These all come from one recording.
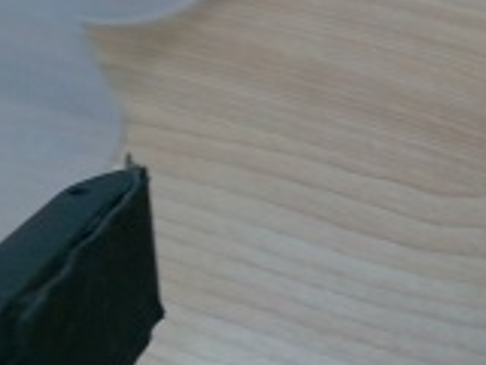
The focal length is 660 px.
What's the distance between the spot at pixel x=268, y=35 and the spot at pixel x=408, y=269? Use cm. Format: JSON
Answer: {"value_cm": 10.6}
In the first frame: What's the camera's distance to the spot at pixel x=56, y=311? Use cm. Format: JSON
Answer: {"value_cm": 7.4}
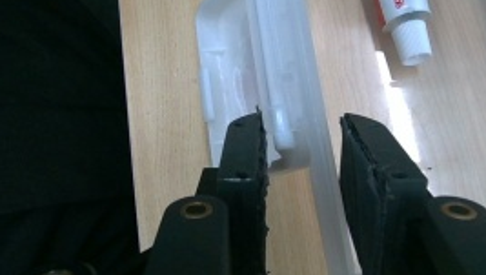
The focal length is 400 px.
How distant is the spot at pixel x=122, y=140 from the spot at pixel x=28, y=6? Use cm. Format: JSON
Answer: {"value_cm": 10.0}
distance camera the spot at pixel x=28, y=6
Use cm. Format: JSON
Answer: {"value_cm": 24.6}
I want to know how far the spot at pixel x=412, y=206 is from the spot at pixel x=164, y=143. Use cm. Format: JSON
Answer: {"value_cm": 14.6}
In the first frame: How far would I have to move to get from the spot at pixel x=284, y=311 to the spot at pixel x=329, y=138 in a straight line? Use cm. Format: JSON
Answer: {"value_cm": 5.8}
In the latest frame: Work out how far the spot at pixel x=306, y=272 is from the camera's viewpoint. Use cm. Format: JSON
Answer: {"value_cm": 17.6}
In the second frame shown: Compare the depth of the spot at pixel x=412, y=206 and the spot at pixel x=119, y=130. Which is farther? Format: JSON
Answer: {"value": "spot at pixel x=119, y=130"}
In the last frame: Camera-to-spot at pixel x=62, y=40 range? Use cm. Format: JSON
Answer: {"value_cm": 24.7}
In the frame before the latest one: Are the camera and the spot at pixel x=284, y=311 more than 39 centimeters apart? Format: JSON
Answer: {"value": false}
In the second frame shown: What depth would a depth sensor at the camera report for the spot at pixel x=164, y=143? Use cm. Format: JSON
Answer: {"value_cm": 19.9}
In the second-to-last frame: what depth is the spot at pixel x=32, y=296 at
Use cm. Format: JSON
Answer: {"value_cm": 7.1}
